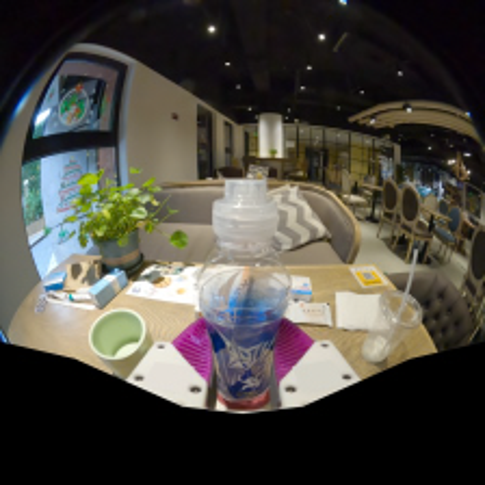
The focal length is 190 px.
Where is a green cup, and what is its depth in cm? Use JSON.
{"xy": [120, 336], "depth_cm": 23.8}
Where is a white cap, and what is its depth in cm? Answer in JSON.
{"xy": [245, 213], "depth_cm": 8.8}
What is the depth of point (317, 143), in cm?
523.3
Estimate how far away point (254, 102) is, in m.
4.143
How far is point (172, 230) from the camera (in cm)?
134.2
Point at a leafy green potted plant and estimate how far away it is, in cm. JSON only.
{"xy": [111, 215], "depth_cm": 36.6}
